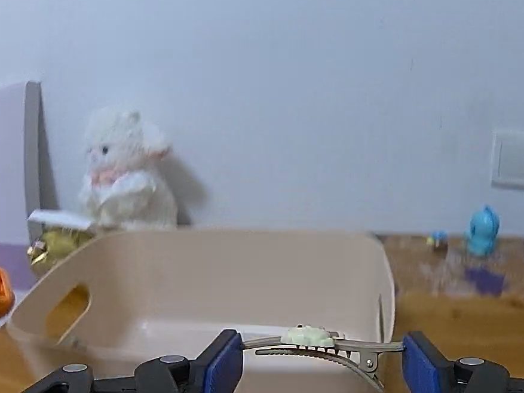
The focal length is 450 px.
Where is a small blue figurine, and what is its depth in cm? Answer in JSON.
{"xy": [483, 225], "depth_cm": 62.0}
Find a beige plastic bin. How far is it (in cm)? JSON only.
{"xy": [165, 292], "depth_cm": 46.2}
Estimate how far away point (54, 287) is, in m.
0.349
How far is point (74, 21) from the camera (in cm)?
60.7
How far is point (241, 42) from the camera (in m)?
0.616
